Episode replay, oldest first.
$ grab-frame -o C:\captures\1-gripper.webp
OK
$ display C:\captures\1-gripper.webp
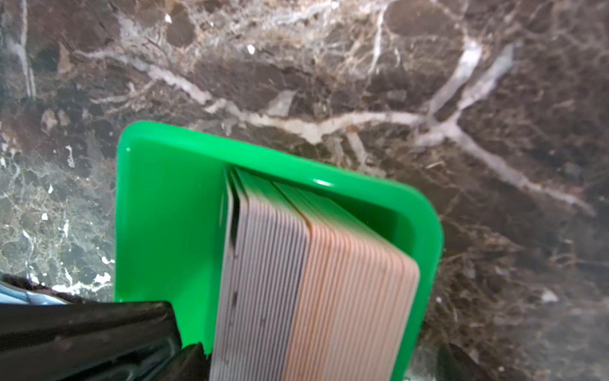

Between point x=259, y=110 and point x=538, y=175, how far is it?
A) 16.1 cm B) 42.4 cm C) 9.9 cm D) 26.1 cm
C)
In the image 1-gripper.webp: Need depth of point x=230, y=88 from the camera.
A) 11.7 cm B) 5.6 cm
A)
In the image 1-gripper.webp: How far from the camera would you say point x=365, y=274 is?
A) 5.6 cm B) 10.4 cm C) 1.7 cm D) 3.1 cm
A)
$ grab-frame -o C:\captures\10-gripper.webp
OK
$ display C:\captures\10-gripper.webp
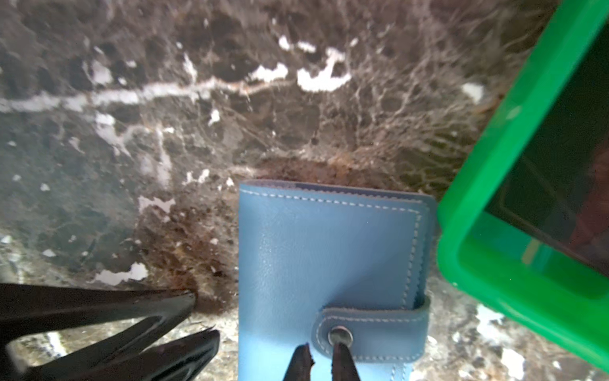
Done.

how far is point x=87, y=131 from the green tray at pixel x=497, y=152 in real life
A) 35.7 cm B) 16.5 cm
B)
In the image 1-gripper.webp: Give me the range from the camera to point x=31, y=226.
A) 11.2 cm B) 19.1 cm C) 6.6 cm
B)
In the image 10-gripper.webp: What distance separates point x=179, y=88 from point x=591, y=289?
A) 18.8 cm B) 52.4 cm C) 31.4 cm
A)
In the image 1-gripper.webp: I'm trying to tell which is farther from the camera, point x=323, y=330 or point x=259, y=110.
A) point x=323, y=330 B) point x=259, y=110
B)
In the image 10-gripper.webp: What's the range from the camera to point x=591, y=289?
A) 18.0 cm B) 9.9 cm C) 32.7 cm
B)
